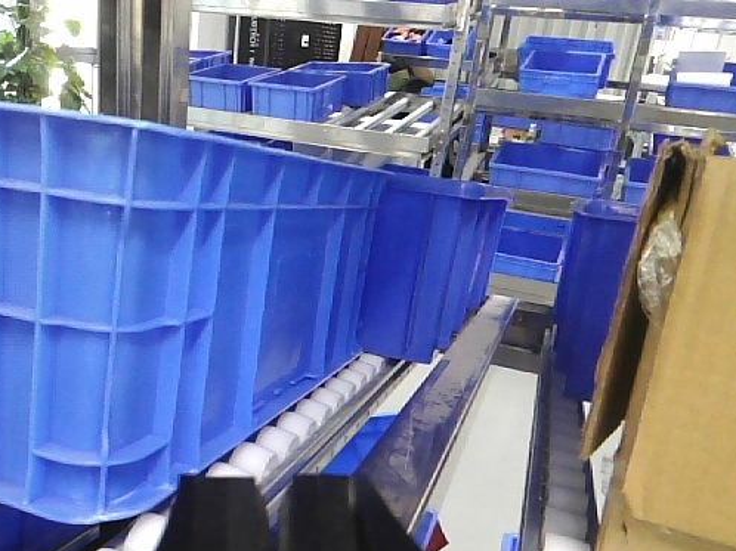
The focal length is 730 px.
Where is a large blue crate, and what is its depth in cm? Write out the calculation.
Location: (61, 306)
Opposite edges: (40, 514), (95, 116)
Size in the image = √((95 − 40)² + (514 − 116)²) = 402 px
Physical size ≈ 16.3 cm
Depth = focal length × physical size ÷ size in the image = 730 × 16.3 ÷ 402 = 29.6 cm
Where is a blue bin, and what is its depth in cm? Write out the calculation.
Location: (603, 225)
Opposite edges: (565, 375), (608, 201)
Size in the image = √((608 − 565)² + (375 − 201)²) = 179 px
Physical size ≈ 15.6 cm
Depth = focal length × physical size ÷ size in the image = 730 × 15.6 ÷ 179 = 63.6 cm
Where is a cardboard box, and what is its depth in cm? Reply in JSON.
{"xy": [673, 375], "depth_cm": 31.9}
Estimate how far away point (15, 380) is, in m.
0.312
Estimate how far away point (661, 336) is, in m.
0.321
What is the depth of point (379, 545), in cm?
9.1
